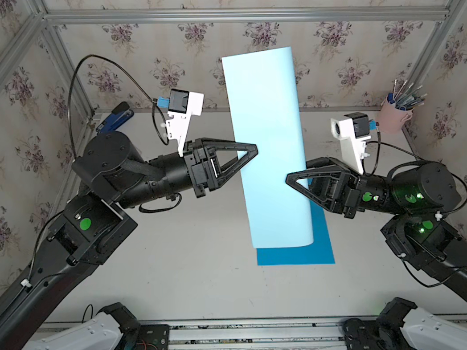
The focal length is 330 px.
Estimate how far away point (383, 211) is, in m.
0.507
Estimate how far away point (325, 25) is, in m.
1.033
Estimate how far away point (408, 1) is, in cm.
96.7
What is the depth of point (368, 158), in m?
0.494
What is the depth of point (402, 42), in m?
1.070
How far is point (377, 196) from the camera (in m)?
0.488
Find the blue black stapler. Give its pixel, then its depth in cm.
(119, 116), 116.3 cm
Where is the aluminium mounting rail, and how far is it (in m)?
(320, 342), 0.762 m
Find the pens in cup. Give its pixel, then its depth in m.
(404, 97), 1.131 m
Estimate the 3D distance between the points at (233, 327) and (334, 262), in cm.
31.2
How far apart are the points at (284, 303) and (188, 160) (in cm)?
56.7
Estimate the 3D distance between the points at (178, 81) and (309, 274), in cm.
76.4
